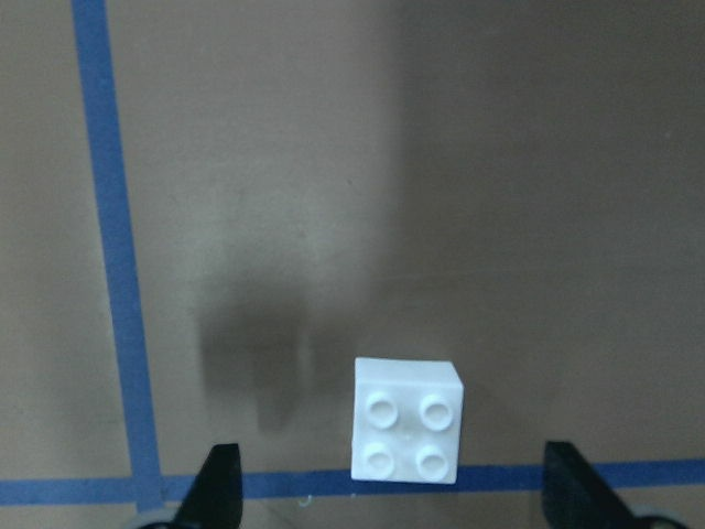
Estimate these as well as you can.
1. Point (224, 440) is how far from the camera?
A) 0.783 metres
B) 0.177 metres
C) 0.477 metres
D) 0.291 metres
B
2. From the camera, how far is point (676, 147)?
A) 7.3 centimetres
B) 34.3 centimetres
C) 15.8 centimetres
C
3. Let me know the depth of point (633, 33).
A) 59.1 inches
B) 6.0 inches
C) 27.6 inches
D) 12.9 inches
B
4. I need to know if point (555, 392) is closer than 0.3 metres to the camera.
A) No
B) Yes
B
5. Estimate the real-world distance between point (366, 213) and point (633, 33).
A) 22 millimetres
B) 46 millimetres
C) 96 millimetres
C
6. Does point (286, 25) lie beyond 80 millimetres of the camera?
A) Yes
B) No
A
